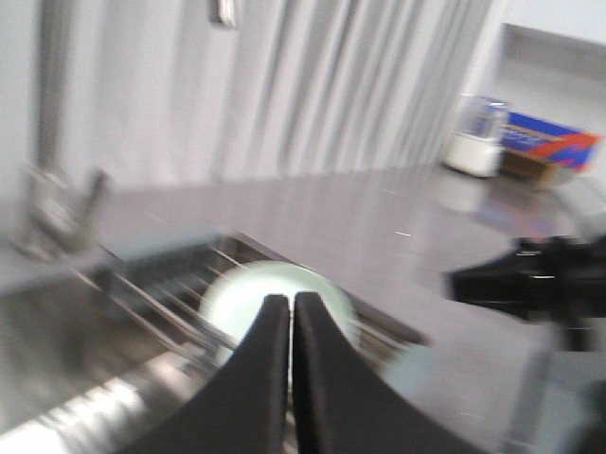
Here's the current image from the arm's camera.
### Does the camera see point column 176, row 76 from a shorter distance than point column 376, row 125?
Yes

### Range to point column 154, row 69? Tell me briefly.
The scene depth at point column 154, row 69 is 30.0 in.

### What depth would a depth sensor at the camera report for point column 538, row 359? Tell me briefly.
Point column 538, row 359 sits 24.6 in from the camera.

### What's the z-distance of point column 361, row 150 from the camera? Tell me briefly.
The scene depth at point column 361, row 150 is 55.4 in.

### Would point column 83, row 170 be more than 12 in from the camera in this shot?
Yes

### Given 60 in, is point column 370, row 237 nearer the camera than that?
Yes

